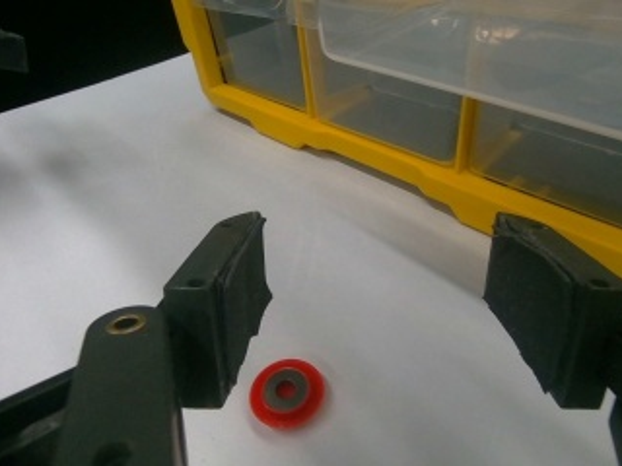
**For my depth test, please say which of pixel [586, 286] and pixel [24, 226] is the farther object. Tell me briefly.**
That would be pixel [24, 226].

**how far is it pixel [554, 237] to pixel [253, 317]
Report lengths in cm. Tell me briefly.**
6.8 centimeters or so.

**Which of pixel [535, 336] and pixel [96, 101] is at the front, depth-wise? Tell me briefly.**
Pixel [535, 336] is closest.

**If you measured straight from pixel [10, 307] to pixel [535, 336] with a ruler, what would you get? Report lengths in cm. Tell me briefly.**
~24.9 centimeters

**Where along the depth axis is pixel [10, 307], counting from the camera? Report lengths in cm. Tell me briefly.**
22.9 centimeters, roughly.

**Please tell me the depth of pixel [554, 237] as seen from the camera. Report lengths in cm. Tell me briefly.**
I'd estimate 8.7 centimeters.

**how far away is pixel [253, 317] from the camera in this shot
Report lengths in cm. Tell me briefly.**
Close to 9.6 centimeters.

